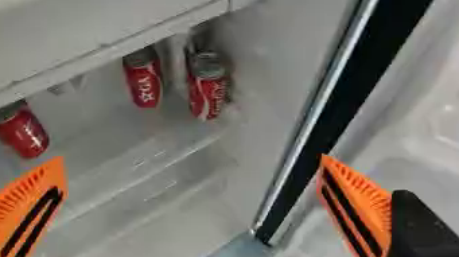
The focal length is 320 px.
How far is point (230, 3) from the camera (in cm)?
32.3
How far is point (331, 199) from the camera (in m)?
0.164
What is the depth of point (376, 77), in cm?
28.2
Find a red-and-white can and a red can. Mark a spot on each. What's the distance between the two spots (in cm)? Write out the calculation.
Red-and-white can: pixel (142, 66), depth ≈ 47.1 cm
Red can: pixel (16, 127), depth ≈ 43.3 cm
Difference in the image plane ≈ 18.4 cm
Depth difference = 47.1 − 43.3 = 3.8 cm
Distance = √(difference in the image plane² + depth difference²) = √(18.4² + 3.8²) = 18.8 cm
